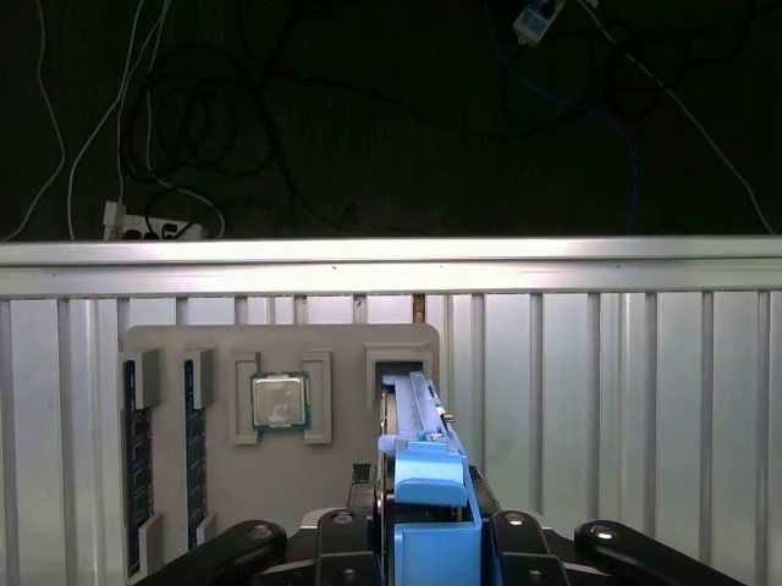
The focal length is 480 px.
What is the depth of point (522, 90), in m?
1.152
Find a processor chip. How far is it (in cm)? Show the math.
Pixel: (279, 401)
Endpoints: (279, 373), (281, 429)
Apparent size = sqrt((281 - 279)^2 + (429 - 373)^2) = 56 px
Physical size ≈ 3.6 cm
Depth = focal length * physical size / apparent size = 480 * 3.6 / 56 = 30.9 cm
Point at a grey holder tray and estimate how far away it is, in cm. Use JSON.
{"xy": [281, 347], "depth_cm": 31.5}
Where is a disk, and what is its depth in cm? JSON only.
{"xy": [416, 421], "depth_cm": 17.5}
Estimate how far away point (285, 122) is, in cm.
115.0
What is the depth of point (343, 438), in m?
0.319
